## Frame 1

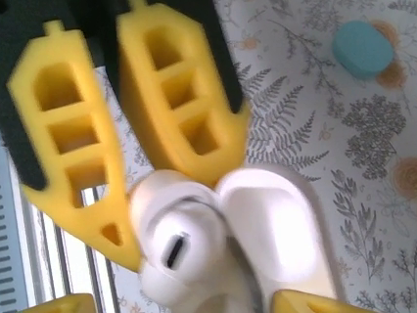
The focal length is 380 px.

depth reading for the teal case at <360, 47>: 382 millimetres
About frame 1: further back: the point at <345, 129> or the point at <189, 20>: the point at <345, 129>
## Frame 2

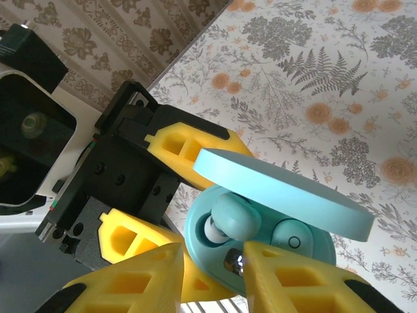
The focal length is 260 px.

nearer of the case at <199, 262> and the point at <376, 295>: the point at <376, 295>
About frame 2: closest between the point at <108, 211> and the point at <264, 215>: the point at <264, 215>
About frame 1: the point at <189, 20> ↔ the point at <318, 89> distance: 327 millimetres
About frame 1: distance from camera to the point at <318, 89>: 401 millimetres
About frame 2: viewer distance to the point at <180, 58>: 629 millimetres
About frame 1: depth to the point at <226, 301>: 95 millimetres
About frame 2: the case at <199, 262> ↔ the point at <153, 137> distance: 67 millimetres
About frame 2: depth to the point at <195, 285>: 109 millimetres
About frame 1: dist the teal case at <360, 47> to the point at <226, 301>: 351 millimetres
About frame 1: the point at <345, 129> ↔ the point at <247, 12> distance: 163 millimetres
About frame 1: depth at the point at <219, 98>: 102 millimetres
